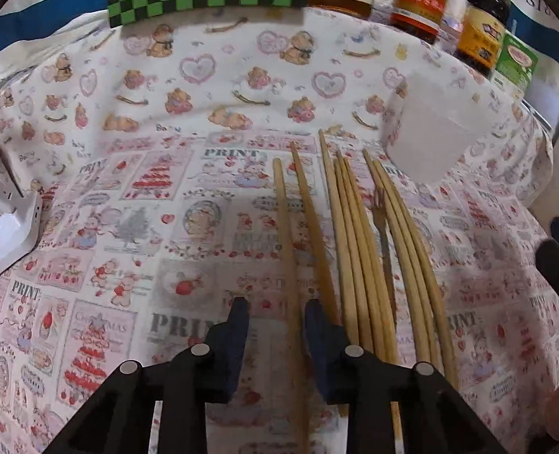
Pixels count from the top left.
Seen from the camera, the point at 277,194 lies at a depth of 19 centimeters.
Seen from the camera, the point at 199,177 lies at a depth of 19 centimeters.
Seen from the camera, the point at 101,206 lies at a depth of 17 centimeters.
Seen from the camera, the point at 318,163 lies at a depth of 22 centimeters.
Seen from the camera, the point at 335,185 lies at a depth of 20 centimeters.
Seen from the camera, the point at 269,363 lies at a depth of 11 centimeters.
